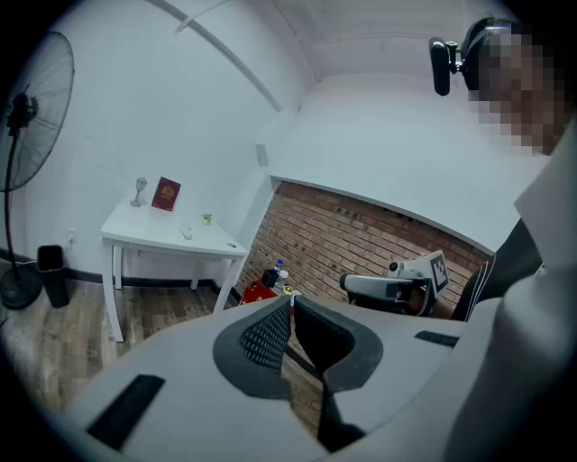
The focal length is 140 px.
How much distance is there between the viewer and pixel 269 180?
1323 mm

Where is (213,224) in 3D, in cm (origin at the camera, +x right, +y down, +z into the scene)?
(-67.0, -5.6, 111.8)

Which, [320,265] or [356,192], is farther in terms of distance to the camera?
[320,265]

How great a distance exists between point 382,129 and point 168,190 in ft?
5.467

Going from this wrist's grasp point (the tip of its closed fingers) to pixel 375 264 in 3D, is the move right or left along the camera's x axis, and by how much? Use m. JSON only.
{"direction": "right", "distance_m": 0.571}

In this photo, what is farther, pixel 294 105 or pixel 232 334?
pixel 294 105

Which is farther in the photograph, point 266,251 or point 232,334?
point 266,251

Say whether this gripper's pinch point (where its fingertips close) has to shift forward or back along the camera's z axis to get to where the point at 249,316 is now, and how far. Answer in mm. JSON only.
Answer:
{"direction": "back", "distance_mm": 41}

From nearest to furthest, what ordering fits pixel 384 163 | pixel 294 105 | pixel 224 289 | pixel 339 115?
1. pixel 384 163
2. pixel 224 289
3. pixel 339 115
4. pixel 294 105

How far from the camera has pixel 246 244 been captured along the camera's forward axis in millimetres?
1403

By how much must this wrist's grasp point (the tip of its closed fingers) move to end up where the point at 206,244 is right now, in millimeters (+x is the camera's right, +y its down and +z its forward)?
(-461, 27, 576)

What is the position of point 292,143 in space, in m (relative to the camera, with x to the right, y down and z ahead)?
(0.039, -0.878, 1.226)

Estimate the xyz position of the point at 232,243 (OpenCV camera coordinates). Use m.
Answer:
(-0.397, 0.089, 0.913)

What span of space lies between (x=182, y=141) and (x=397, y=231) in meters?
1.632

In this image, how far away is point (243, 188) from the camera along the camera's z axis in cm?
129.0

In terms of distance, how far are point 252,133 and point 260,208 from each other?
0.746 m

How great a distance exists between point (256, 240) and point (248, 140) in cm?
100.1

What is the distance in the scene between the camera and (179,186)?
0.827 m

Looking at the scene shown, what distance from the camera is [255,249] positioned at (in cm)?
139.2

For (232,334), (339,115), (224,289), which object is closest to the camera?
(232,334)

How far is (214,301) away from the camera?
120.3 centimetres

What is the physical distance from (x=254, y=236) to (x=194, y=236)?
0.765 m

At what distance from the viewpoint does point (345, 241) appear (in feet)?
3.099

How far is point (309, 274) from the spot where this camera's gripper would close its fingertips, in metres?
0.982

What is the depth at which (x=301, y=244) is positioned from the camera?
3.692 feet

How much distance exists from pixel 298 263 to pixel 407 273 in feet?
3.157

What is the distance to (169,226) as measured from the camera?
637mm
